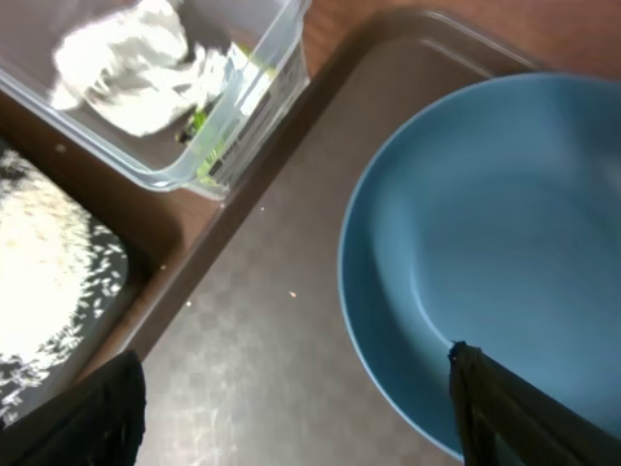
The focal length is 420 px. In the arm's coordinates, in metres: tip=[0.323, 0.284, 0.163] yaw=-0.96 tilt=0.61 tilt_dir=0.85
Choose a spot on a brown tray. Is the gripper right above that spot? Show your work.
Brown tray: pixel (254, 306)
Spot straight below the gripper: (334, 330)
Gap right in the picture ≈ -0.052 m
Gap up in the picture ≈ 0.015 m
Picture right, in the arm's axes = (cos(yaw), sin(yaw)) = (cos(-0.96), sin(-0.96)) = (0.574, -0.819)
Picture up, in the arm's axes = (-sin(yaw), cos(yaw)) = (0.819, 0.574)
Move = gap right × picture right + gap up × picture up = -0.052 × (0.574, -0.819) + 0.015 × (0.819, 0.574) = (-0.018, 0.051) m
Goal = tip + move = (0.323, 0.284) + (-0.018, 0.051) = (0.305, 0.335) m
Distance to move = √((-0.018)² + 0.051²) = 0.054 m
Lined up (within 0.02 m)? 0.054 ≥ 0.02, so no
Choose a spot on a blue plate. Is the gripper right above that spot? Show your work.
Blue plate: pixel (524, 245)
Spot straight below the gripper: (334, 330)
Gap right in the picture ≈ 0.115 m
Gap up in the picture ≈ 0.053 m
Picture right, in the arm's axes = (cos(yaw), sin(yaw)) = (cos(-0.96), sin(-0.96)) = (0.574, -0.819)
Picture up, in the arm's axes = (-sin(yaw), cos(yaw)) = (0.819, 0.574)
Move = gap right × picture right + gap up × picture up = 0.115 × (0.574, -0.819) + 0.053 × (0.819, 0.574) = (0.109, -0.064) m
Goal = tip + move = (0.323, 0.284) + (0.109, -0.064) = (0.432, 0.220) m
Distance to move = √(0.109² + (-0.064)²) = 0.126 m
Lined up (within 0.02 m)? 0.126 ≥ 0.02, so no
